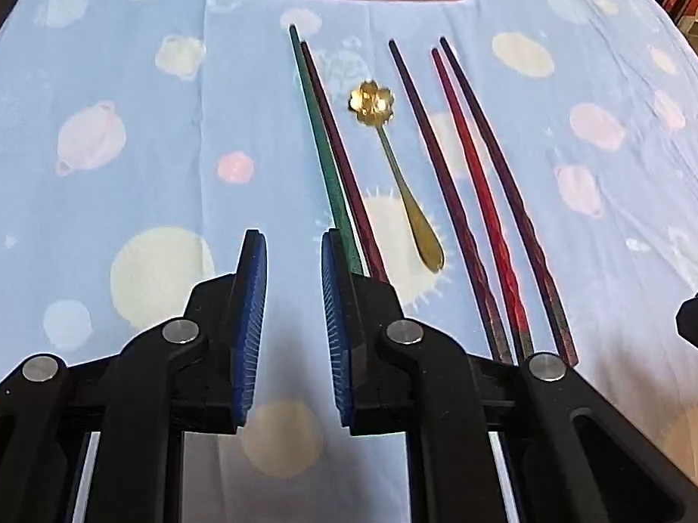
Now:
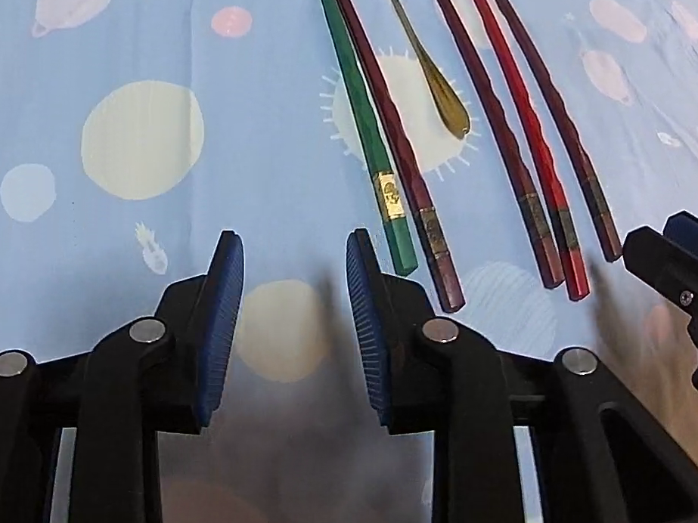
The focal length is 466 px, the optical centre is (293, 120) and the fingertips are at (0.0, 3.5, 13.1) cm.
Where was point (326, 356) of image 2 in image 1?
[317, 459]
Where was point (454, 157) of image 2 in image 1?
[429, 290]
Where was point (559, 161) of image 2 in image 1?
[524, 285]
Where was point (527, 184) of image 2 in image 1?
[492, 310]
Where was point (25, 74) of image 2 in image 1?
[54, 213]
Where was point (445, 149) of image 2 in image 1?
[421, 283]
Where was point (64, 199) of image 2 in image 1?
[100, 331]
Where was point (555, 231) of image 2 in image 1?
[516, 349]
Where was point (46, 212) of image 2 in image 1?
[85, 342]
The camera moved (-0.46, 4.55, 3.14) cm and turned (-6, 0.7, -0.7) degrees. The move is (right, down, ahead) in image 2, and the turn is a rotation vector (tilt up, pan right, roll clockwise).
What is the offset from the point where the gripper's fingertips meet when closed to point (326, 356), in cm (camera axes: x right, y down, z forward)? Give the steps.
Match in image 1: (317, 459)
Lens distortion: too large to triangulate
Estimated depth ≈ 13.9 cm
Right of the camera ≈ 1.1 cm
Down from the camera ≈ 7.7 cm
Offset = (right, down, depth) - fingertips = (1.1, 7.7, 13.9) - (0.0, 3.5, 13.1) = (1.1, 4.2, 0.8) cm
If I closed now, would that point be between the fingertips? no
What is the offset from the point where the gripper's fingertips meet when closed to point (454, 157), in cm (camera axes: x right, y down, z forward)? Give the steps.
Match in image 1: (429, 290)
Lens distortion: too large to triangulate
Estimated depth ≈ 18.6 cm
Right of the camera ≈ 6.7 cm
Down from the camera ≈ 1.5 cm
Offset = (right, down, depth) - fingertips = (6.7, 1.5, 18.6) - (0.0, 3.5, 13.1) = (6.7, -2.0, 5.5) cm
If I closed now, would that point be between the fingertips? no
